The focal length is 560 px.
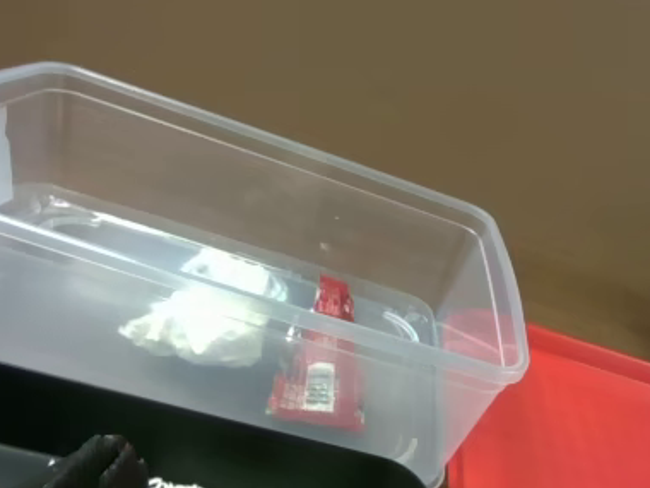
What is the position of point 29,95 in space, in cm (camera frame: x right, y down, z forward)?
(-17.6, -9.0, 37.0)

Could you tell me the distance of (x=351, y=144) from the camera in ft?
1.941

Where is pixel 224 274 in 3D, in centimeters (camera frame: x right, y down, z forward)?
(-6.9, 2.2, 40.7)

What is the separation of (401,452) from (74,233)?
0.266m

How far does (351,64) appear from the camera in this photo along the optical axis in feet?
1.814

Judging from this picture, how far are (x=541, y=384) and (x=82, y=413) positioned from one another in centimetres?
30.4

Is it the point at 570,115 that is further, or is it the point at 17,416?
the point at 570,115

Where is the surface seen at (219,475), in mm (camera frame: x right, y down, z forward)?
(-48, 107, 262)

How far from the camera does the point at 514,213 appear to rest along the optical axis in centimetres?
61.0

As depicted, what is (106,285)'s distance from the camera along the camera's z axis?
0.244 m

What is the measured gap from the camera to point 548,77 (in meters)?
0.537

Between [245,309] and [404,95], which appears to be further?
[404,95]

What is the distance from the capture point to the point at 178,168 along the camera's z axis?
0.407m

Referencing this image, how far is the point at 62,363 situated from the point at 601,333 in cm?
44.3

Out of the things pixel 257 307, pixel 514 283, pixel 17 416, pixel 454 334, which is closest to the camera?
pixel 257 307

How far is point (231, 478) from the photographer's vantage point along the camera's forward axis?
0.861 feet

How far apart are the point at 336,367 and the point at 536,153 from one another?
1.389 ft

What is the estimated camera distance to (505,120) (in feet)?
1.845

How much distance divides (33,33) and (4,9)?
0.028m

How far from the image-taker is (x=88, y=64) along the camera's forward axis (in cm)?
58.0

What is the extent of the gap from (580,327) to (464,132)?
0.232 m

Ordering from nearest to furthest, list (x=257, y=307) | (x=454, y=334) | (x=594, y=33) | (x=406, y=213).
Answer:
(x=257, y=307) → (x=454, y=334) → (x=406, y=213) → (x=594, y=33)

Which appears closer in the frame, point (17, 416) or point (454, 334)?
point (17, 416)
